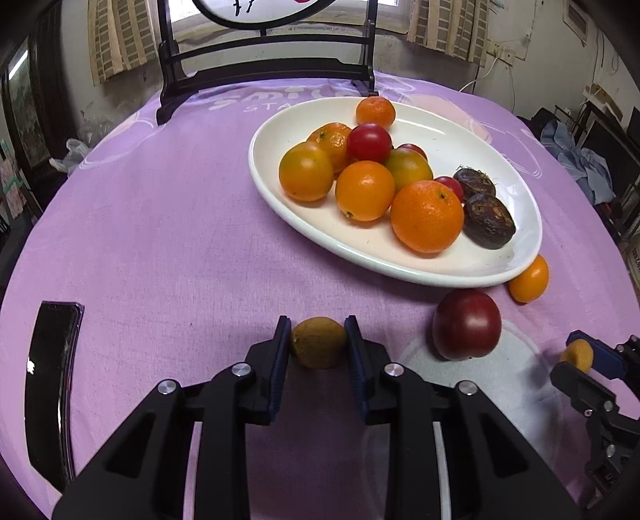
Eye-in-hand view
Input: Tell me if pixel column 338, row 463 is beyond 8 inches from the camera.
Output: no
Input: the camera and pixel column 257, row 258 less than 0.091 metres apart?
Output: no
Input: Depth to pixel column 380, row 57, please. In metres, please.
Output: approximately 0.712 metres
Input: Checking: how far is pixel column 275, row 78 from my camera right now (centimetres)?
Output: approximately 32.5 centimetres
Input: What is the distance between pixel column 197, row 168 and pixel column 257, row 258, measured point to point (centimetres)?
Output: approximately 12.8 centimetres
